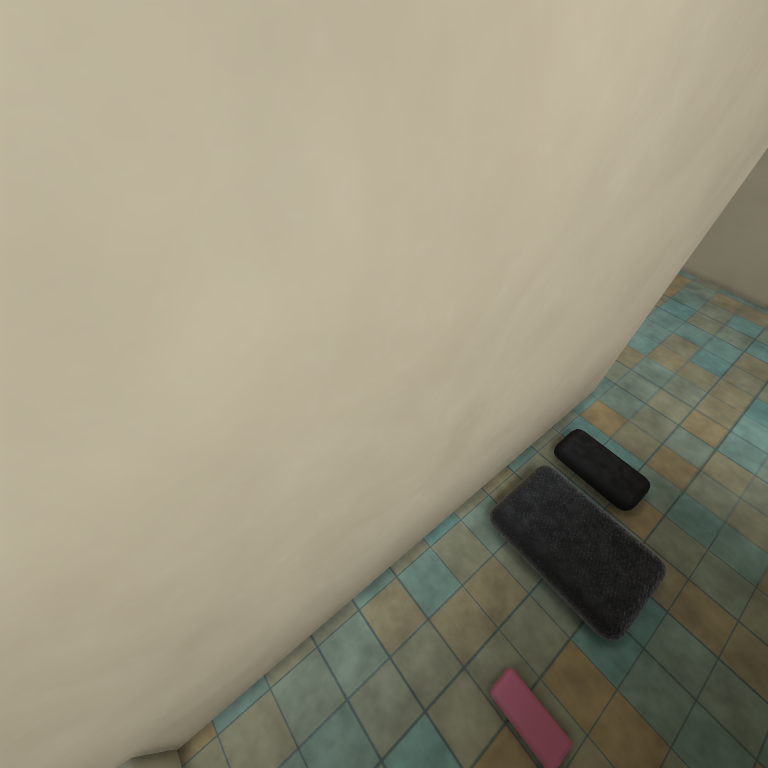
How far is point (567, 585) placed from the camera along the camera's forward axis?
1.207 metres

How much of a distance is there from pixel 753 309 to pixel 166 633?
325.7cm

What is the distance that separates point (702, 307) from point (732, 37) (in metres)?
2.335

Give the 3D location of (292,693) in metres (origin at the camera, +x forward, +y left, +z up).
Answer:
(1.087, 0.266, -0.900)

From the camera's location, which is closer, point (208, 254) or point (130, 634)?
point (208, 254)

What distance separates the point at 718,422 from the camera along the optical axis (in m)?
1.751

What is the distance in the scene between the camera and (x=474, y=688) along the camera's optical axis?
3.623ft

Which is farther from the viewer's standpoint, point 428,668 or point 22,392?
point 428,668

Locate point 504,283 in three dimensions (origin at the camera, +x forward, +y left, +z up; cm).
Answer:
(54.0, -17.4, 14.5)

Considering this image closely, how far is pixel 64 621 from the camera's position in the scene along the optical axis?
0.384 meters

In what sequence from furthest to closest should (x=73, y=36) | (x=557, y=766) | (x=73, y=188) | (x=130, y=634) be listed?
1. (x=557, y=766)
2. (x=130, y=634)
3. (x=73, y=188)
4. (x=73, y=36)

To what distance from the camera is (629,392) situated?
185.7 cm

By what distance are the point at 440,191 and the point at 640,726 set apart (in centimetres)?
151.0

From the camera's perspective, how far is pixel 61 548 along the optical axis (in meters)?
0.322

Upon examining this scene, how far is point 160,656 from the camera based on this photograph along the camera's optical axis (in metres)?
0.580

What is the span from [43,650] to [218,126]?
0.530m

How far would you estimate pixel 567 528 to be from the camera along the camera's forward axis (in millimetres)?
1315

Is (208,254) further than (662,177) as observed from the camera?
No

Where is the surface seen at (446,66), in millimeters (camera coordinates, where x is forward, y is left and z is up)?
(272, -45, 231)

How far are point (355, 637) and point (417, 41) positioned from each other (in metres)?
1.389

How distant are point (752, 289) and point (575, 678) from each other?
257.0cm

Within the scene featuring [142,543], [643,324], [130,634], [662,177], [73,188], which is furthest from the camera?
[643,324]

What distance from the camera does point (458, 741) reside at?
103.0cm
